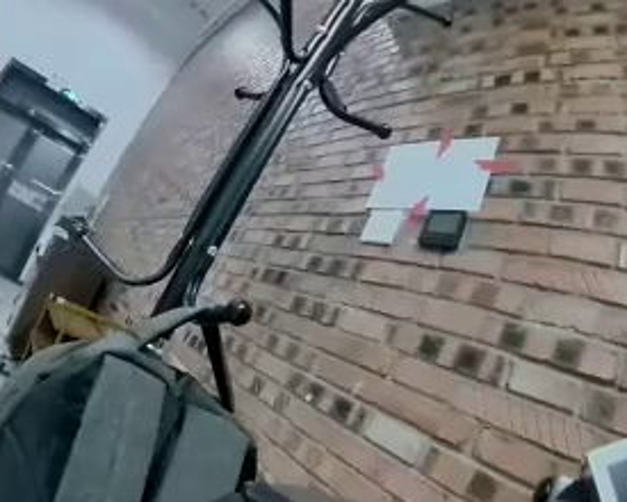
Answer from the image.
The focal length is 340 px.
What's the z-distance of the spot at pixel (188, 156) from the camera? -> Around 214.5 centimeters.
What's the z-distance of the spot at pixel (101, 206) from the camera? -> Around 366.6 centimeters.
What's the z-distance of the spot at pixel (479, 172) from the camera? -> Around 73.5 centimeters.
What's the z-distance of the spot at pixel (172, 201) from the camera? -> Around 191.6 centimeters.
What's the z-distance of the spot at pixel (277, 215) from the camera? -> Around 112.8 centimeters.
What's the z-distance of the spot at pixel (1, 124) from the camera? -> Around 320.0 centimeters.
